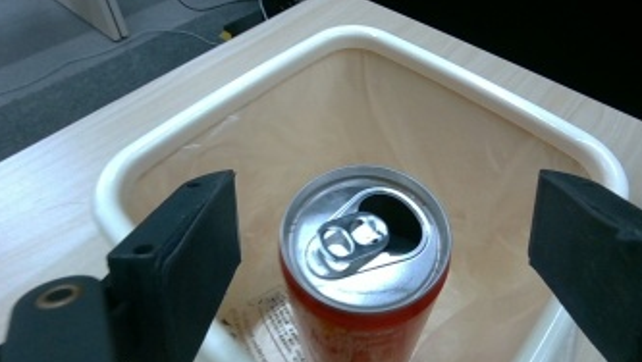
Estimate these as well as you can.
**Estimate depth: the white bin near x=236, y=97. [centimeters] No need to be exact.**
about 19 cm

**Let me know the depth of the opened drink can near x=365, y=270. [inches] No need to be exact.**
about 5 in

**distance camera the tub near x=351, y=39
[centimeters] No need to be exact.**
about 21 cm

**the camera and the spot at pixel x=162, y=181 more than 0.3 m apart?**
no

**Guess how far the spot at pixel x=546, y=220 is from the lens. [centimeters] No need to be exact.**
about 9 cm

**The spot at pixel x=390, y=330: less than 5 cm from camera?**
no

